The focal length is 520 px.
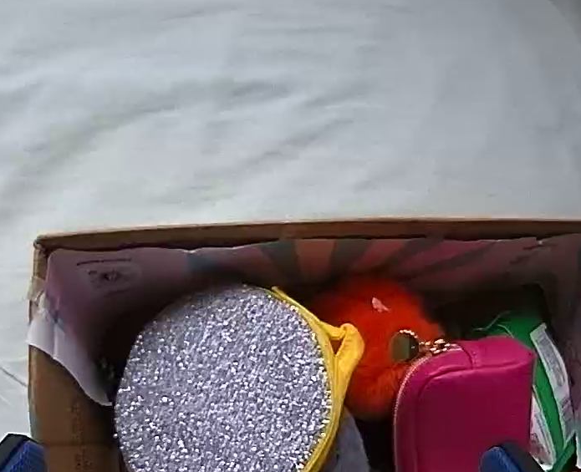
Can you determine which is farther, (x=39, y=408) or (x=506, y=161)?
(x=506, y=161)

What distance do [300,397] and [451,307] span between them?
0.509 feet

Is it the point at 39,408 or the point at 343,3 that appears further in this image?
the point at 343,3

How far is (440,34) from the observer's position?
481 millimetres

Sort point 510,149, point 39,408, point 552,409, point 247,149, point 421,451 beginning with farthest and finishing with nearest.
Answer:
point 510,149 → point 247,149 → point 552,409 → point 421,451 → point 39,408

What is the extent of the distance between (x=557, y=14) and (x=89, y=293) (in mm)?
645

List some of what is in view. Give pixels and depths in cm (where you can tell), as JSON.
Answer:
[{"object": "pink pouch", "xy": [457, 419], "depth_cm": 21.2}, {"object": "orange pompom", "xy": [365, 327]}, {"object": "sheet", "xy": [14, 77], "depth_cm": 37.0}]

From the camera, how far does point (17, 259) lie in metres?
0.302

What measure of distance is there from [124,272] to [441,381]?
0.512 ft

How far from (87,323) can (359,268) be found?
0.144 meters

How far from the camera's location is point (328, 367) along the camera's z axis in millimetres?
191

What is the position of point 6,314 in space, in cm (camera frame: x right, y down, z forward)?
(-17.9, 4.5, 28.4)

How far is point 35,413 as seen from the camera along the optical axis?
17.6 cm

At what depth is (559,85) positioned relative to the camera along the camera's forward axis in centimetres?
49.2

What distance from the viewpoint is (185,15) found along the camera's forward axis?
0.428m

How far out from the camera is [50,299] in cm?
20.7

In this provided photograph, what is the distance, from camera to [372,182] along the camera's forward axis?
1.242 feet

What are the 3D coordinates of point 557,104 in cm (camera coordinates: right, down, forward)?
(27.9, -14.6, 47.6)
